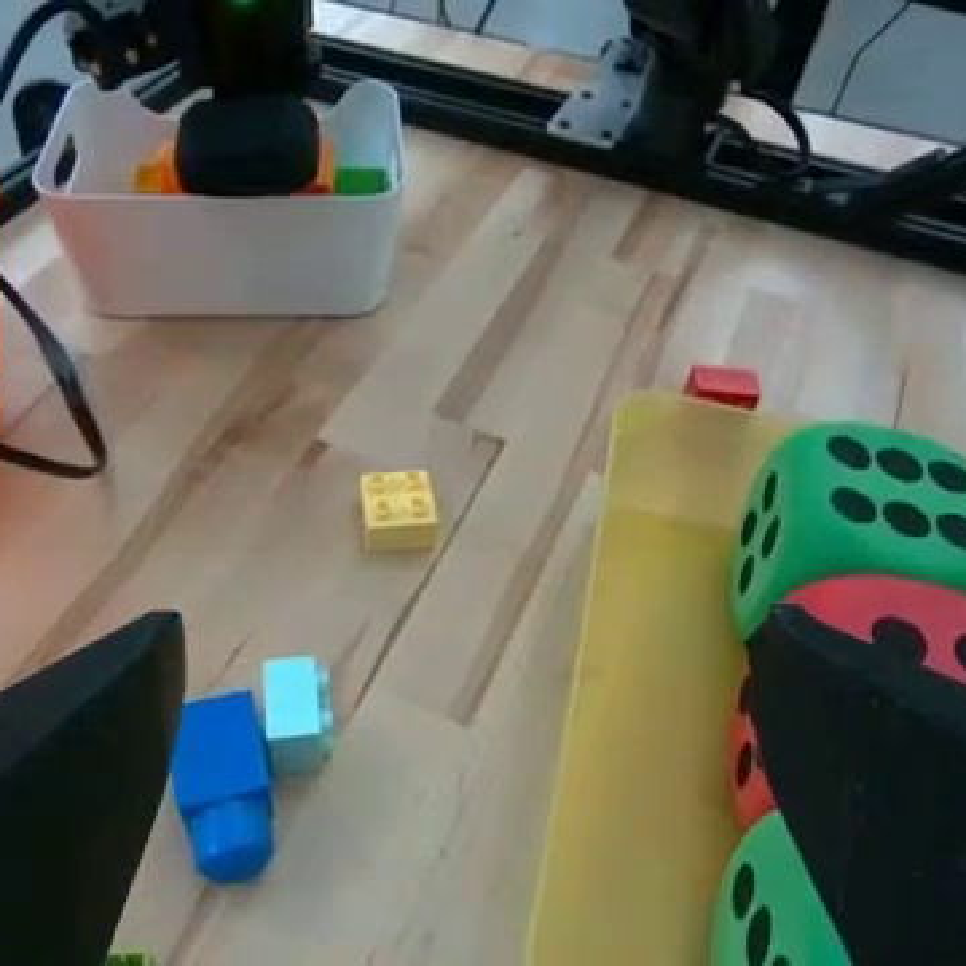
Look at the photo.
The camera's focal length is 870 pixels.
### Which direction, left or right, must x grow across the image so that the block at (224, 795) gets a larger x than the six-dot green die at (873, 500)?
Left.

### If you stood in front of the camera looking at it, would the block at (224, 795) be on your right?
Yes.

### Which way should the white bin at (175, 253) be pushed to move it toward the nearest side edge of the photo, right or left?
Left.

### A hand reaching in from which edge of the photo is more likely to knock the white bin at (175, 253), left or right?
Left.

